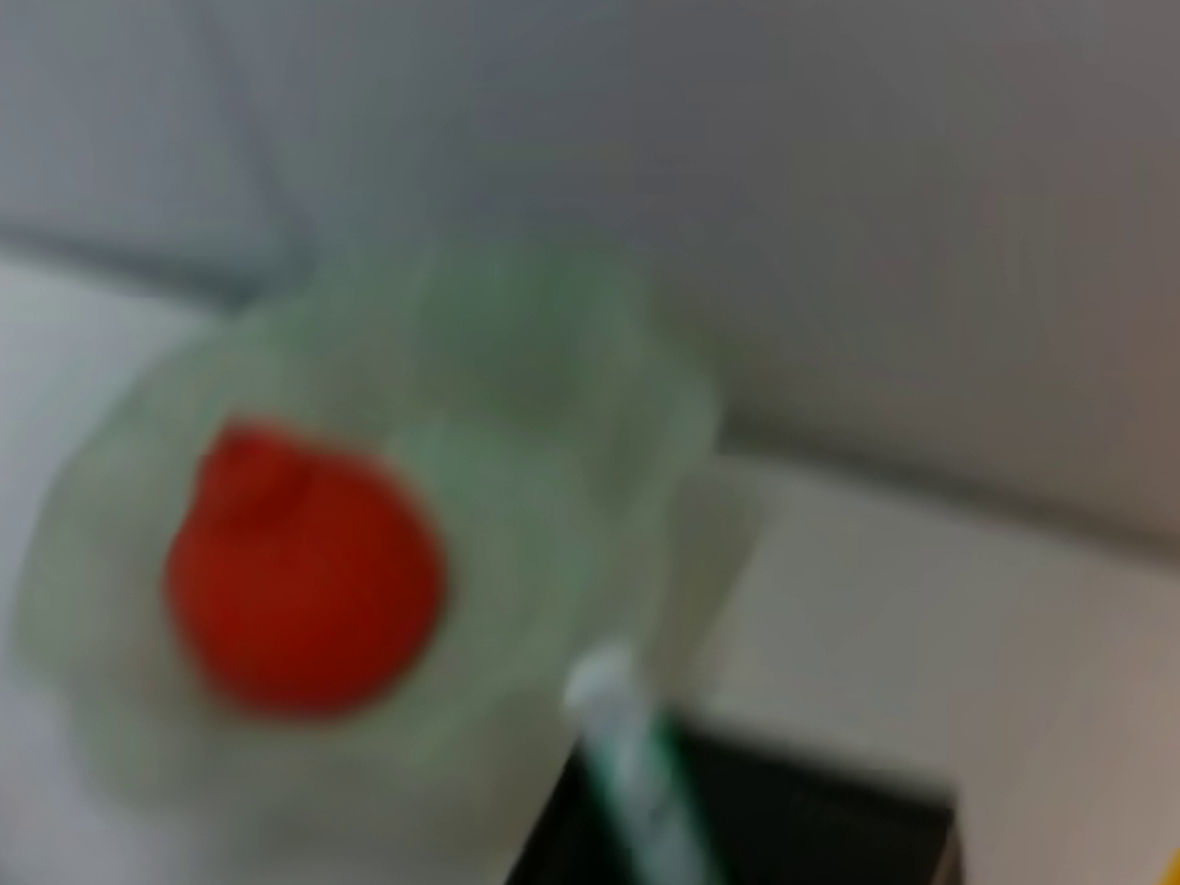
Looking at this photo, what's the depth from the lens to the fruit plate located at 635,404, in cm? 46.7
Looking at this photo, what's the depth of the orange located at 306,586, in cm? 42.6
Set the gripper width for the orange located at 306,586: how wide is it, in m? 0.082
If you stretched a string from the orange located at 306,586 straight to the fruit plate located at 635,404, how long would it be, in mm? 119
